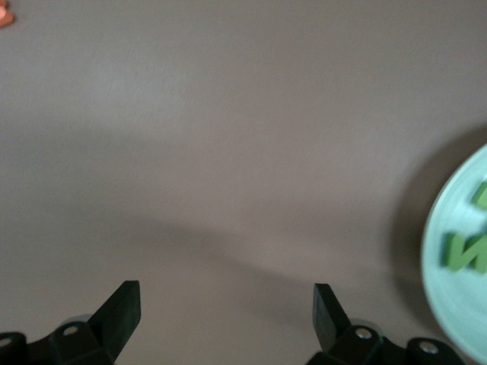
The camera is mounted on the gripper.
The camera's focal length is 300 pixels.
- fingertip centering move for the green letter at (462, 251): Right: 17.8 centimetres; up: 0.6 centimetres.
- the green plate at (455, 293) offset left or right of the fingertips: Right: 17.7 centimetres.
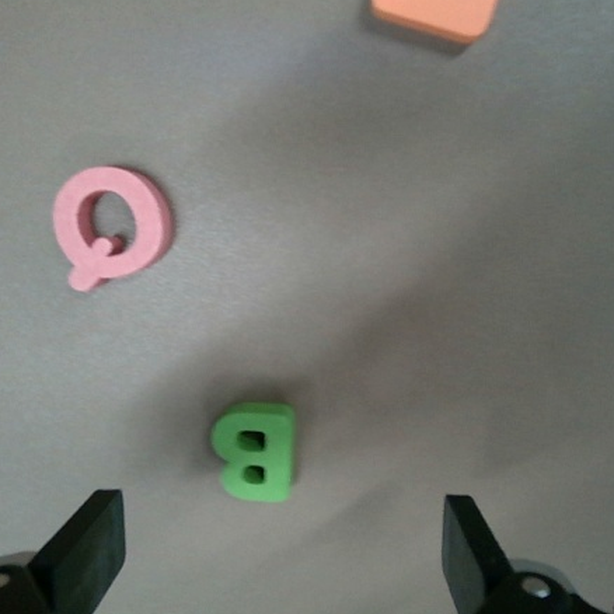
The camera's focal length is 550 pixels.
- fingertip centering move for the pink letter at (97, 257): Left: 5.5 centimetres; up: 8.0 centimetres.
- the green letter at (253, 436) offset left or right of the fingertips: Left: 1.1 centimetres.
